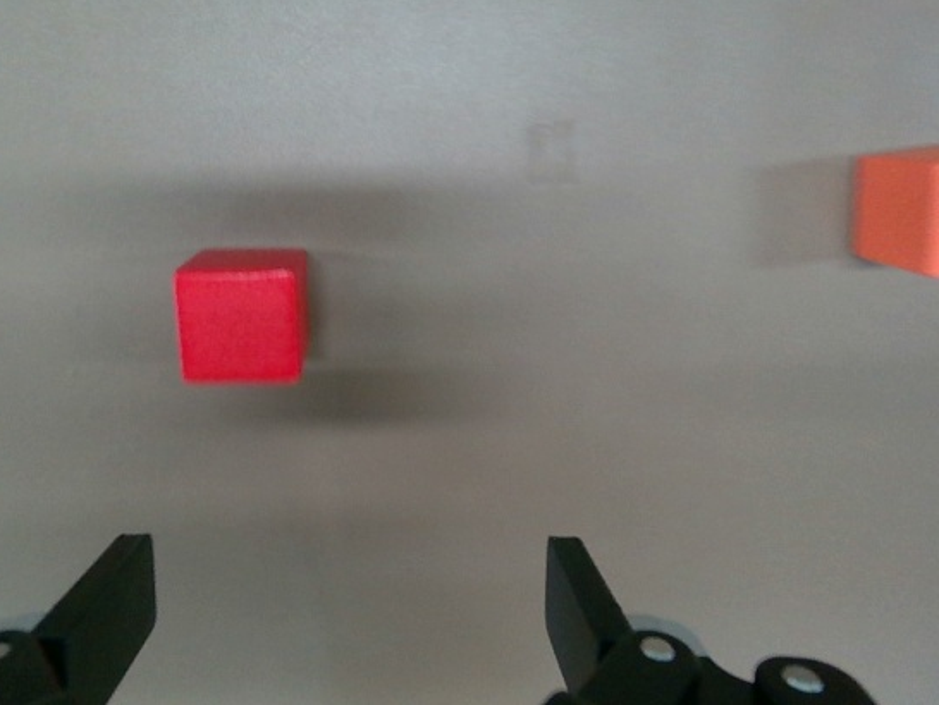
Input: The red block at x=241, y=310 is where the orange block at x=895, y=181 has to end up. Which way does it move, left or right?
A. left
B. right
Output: A. left
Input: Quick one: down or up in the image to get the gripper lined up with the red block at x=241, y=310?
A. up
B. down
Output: A. up
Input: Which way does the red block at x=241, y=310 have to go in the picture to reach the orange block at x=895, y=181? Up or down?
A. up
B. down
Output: A. up
